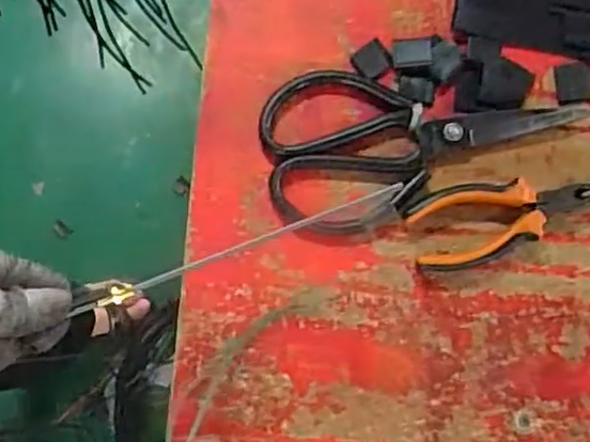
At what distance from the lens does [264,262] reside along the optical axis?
18.35 inches

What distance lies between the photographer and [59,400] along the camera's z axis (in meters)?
1.129

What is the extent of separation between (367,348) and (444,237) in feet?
0.303

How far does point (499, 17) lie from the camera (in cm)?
50.5

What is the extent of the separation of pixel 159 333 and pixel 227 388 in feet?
2.419

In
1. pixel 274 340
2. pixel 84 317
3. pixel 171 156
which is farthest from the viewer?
pixel 171 156

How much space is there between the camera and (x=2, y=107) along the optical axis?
1.290 m

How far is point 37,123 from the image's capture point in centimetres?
128.7

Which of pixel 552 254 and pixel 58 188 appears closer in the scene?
pixel 552 254

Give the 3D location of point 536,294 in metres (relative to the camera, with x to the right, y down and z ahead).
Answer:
(0.162, 0.049, 0.474)

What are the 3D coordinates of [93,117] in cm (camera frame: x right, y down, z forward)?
(-38.0, -19.4, 129.2)

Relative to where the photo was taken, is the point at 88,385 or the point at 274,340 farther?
the point at 88,385

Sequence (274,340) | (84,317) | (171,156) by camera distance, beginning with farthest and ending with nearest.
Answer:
1. (171,156)
2. (84,317)
3. (274,340)

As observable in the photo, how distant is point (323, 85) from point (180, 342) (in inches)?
7.97

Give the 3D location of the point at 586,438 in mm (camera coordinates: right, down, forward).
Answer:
(189, 142, 459)

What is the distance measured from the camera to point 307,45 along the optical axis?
0.498 metres

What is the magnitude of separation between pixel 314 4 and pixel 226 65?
0.081 m

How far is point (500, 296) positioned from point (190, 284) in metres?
0.208

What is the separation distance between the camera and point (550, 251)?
479 mm

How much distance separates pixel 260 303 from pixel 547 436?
0.675 feet

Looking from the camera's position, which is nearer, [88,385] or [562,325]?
[562,325]

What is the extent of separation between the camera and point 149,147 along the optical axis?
1.280 meters

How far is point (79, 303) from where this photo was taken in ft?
1.167
